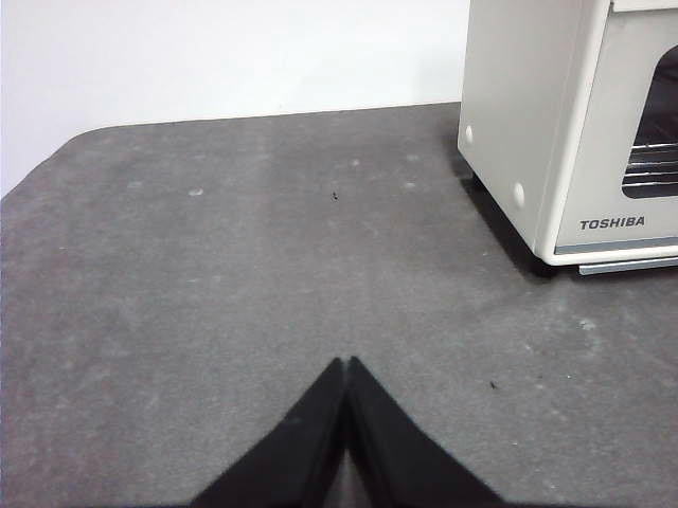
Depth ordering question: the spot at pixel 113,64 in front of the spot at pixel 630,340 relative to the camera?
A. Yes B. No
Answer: B
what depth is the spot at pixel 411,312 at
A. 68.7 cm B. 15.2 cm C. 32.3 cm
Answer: C
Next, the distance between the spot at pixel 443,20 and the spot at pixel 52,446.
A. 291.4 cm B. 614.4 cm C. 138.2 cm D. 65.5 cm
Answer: D
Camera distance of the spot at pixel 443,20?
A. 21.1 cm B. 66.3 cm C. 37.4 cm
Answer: B
